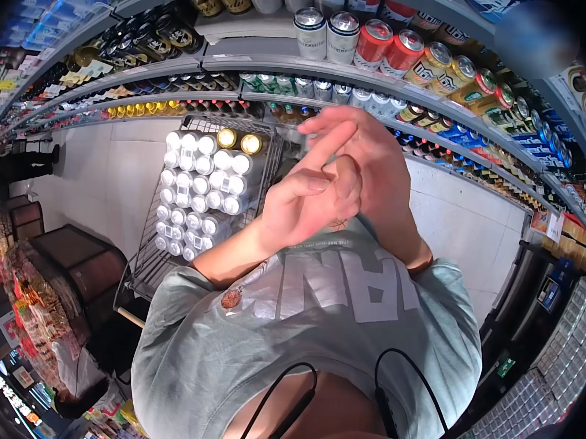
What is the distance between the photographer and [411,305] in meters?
0.23

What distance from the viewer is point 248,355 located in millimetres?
179

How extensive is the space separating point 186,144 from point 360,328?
69.1cm

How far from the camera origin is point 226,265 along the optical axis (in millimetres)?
318

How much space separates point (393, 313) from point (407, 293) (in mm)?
40

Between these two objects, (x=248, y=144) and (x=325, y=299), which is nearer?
(x=325, y=299)

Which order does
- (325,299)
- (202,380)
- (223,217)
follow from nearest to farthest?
(202,380), (325,299), (223,217)

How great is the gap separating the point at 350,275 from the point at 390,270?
0.06m

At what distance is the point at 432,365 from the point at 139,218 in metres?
2.22

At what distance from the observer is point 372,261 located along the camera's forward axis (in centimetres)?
28.6

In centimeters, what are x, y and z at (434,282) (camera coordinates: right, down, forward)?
(22.8, 9.9, 29.8)

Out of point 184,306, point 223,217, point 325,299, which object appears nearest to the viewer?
point 325,299

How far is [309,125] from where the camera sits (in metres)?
0.18

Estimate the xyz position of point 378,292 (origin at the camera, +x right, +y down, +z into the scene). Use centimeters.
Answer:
(10.1, 8.4, 23.9)

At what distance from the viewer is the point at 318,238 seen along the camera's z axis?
35.5cm

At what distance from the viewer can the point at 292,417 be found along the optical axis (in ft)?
0.40

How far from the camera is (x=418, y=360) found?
0.17 meters

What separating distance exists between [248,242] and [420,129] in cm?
86.8

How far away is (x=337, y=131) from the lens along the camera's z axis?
185 millimetres

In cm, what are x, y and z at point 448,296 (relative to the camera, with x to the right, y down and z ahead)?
(24.2, 11.4, 27.0)

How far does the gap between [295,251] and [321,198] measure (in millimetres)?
111

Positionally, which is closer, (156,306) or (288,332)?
(288,332)

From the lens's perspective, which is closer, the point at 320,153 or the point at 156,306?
the point at 320,153
